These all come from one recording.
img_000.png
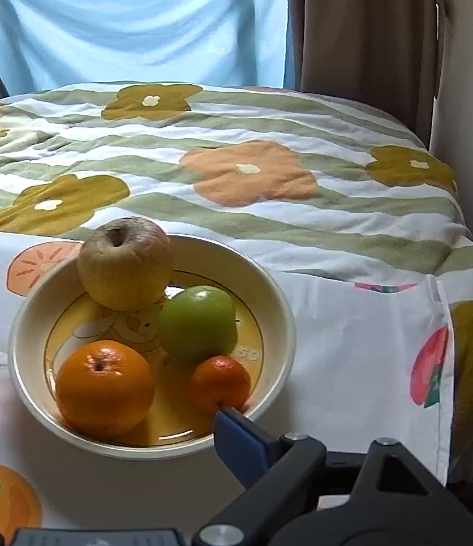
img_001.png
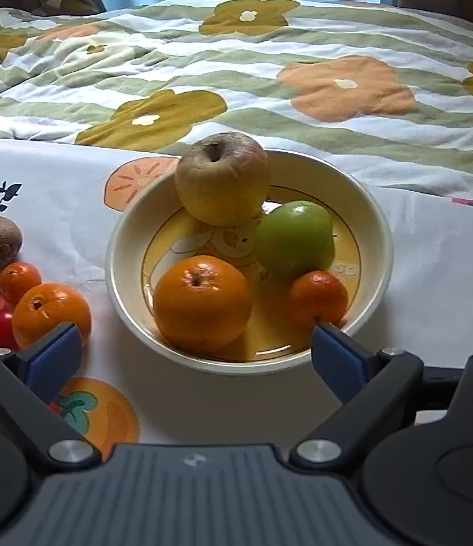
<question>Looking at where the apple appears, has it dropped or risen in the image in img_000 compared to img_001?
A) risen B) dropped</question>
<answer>B</answer>
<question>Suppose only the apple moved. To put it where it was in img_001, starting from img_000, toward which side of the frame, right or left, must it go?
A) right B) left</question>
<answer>A</answer>
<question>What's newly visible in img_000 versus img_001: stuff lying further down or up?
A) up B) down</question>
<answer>A</answer>
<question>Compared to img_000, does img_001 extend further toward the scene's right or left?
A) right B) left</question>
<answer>B</answer>
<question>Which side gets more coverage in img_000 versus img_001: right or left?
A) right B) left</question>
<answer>A</answer>
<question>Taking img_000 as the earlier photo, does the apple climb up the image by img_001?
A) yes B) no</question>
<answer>A</answer>
